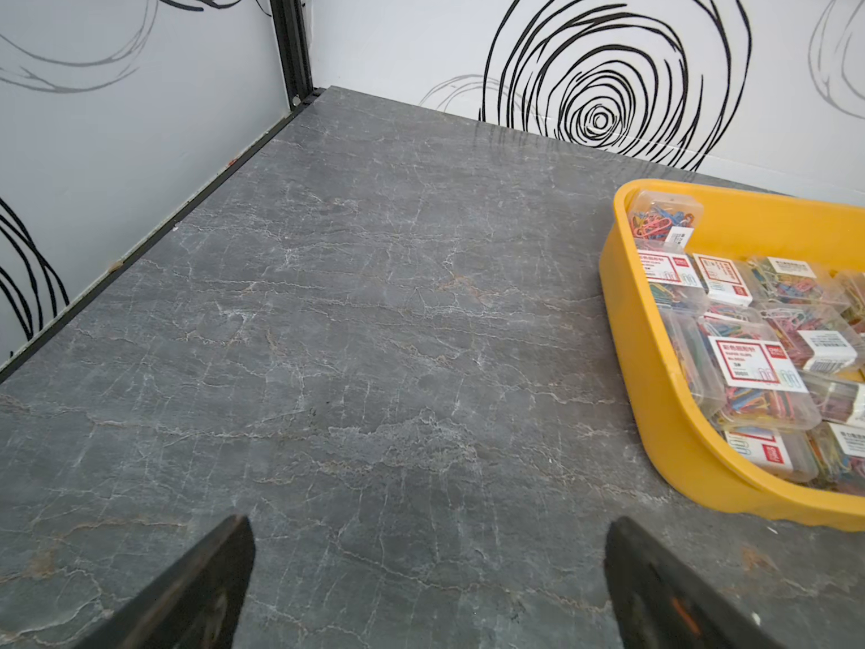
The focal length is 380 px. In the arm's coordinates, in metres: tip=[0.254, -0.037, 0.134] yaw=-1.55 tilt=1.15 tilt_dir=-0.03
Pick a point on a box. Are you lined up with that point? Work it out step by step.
Box: pixel (653, 405)
Where the gripper would land if lowered vertically: (401, 588)
Error right in the picture ≈ 0.147 m
Error up in the picture ≈ 0.082 m
Picture right, in the arm's axes = (cos(yaw), sin(yaw)) = (cos(-1.55), sin(-1.55)) = (0.021, -1.000)
Picture up, in the arm's axes = (-sin(yaw), cos(yaw)) = (1.000, 0.021)
Move = error right · picture right + error up · picture up = 0.147 · (0.021, -1.000) + 0.082 · (1.000, 0.021) = (0.085, -0.145) m
New position = tip + move = (0.254, -0.037) + (0.085, -0.145) = (0.339, -0.182) m
Distance to move = √(0.085² + (-0.145)²) = 0.168 m
Lined up (within 0.02 m)? 0.168 ≥ 0.02, so no
